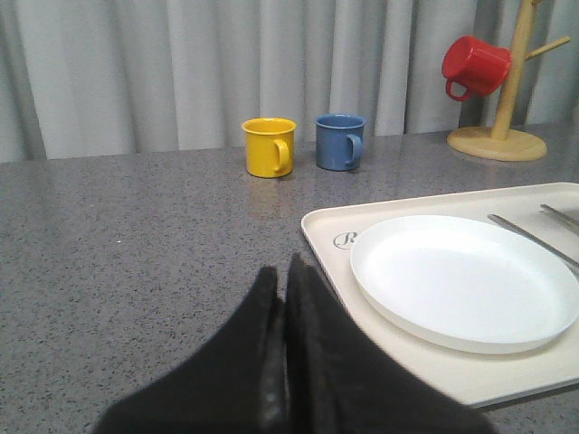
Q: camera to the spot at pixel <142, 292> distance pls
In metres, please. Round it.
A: 0.39 metres
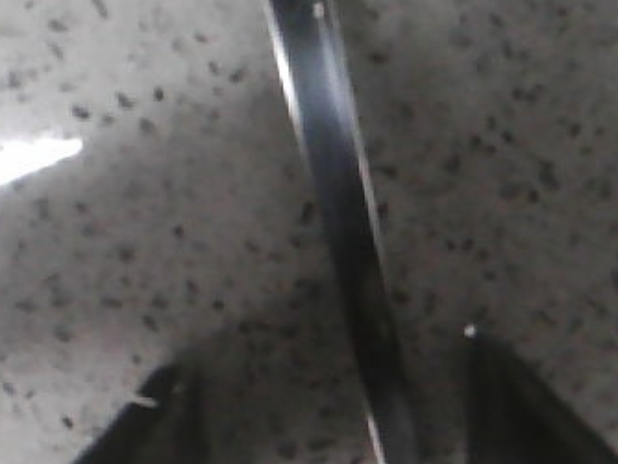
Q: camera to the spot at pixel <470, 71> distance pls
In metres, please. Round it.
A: 0.11 metres
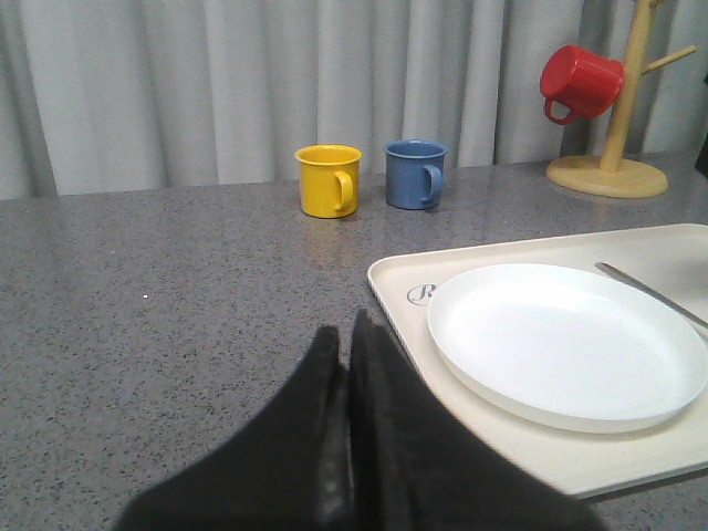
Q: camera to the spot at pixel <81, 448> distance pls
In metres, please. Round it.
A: 0.31 metres
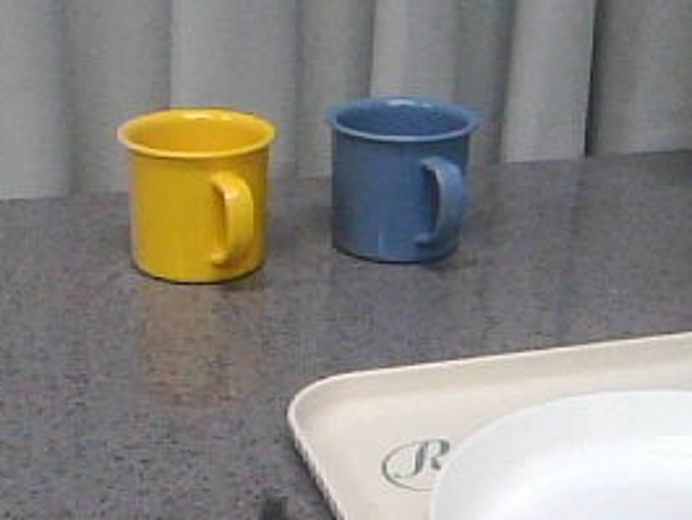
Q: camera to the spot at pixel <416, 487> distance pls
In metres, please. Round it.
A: 0.45 metres
